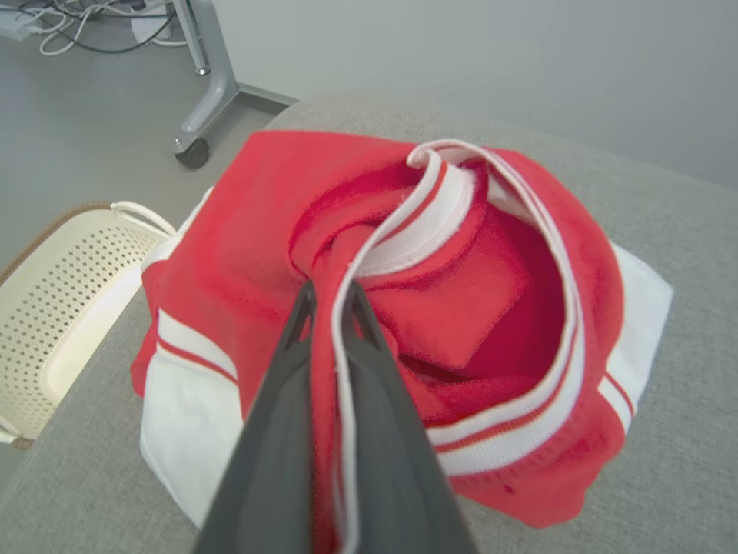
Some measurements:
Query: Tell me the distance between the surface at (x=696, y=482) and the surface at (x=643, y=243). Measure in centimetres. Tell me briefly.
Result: That's roughly 13.8 centimeters.
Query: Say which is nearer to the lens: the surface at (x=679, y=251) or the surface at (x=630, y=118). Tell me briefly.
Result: The closer one is the surface at (x=679, y=251).
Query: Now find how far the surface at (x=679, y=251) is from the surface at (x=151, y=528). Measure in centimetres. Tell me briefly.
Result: My estimate is 34.3 centimeters.
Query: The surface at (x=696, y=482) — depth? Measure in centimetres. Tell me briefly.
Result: Somewhere near 18.4 centimeters.
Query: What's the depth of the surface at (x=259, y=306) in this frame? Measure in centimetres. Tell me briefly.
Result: Estimated at 12.9 centimeters.
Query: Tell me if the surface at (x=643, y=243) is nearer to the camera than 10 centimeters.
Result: no
